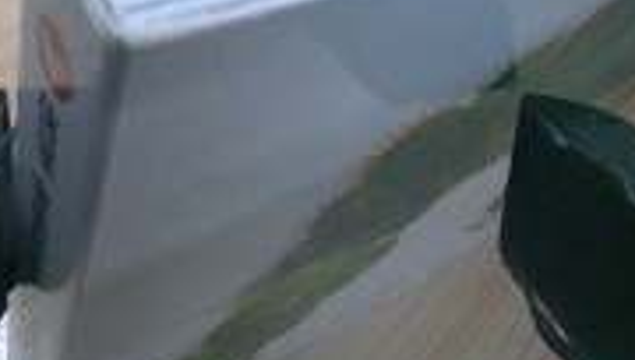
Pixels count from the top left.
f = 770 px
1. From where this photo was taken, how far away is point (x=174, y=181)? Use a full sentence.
From where the picture was taken, point (x=174, y=181) is about 7.2 cm away.
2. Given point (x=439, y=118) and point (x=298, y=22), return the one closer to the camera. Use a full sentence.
Looking at point (x=439, y=118) and point (x=298, y=22), what sits nearer the lens is point (x=298, y=22).
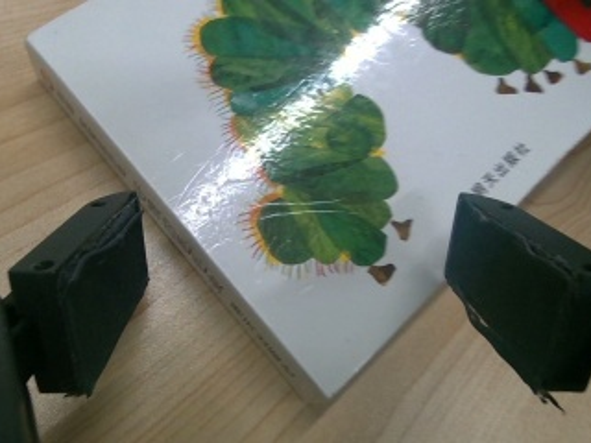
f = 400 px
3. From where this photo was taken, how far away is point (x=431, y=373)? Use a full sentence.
From where the picture was taken, point (x=431, y=373) is about 12.3 cm away.
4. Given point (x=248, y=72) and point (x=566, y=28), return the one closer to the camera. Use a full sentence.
Looking at point (x=248, y=72) and point (x=566, y=28), what sits nearer the lens is point (x=248, y=72).
